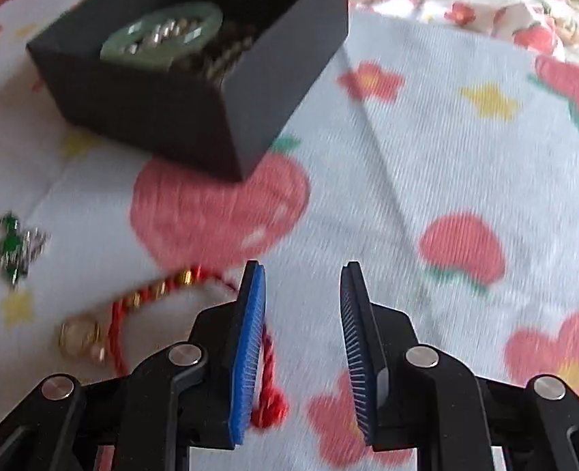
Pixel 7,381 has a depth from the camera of 5.3 in.
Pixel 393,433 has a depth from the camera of 2.8 in.
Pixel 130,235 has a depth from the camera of 6.7 in.
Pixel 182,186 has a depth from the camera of 7.1 in.
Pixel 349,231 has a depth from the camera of 6.4 in.
